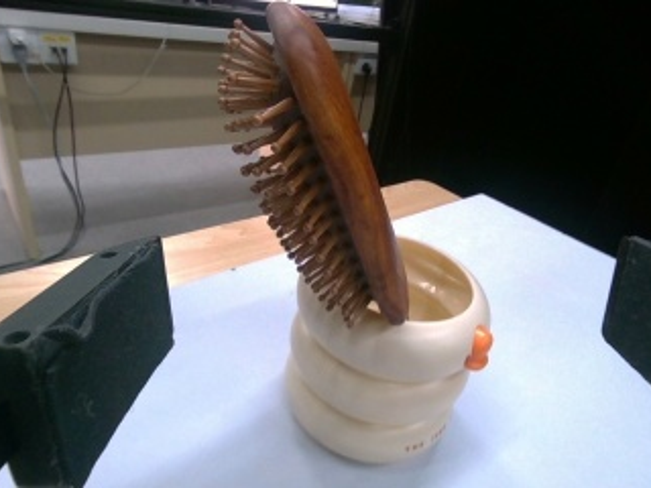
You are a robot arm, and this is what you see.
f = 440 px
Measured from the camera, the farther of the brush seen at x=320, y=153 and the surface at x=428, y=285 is the surface at x=428, y=285.
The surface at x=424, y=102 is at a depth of 146.1 cm.
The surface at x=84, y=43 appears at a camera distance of 122.7 cm.
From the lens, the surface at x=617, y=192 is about 106.1 cm away.
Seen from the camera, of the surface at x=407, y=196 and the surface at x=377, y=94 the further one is the surface at x=377, y=94.
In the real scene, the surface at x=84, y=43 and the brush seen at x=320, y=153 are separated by 137.9 cm, point to point.
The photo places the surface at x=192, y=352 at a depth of 29.6 cm.
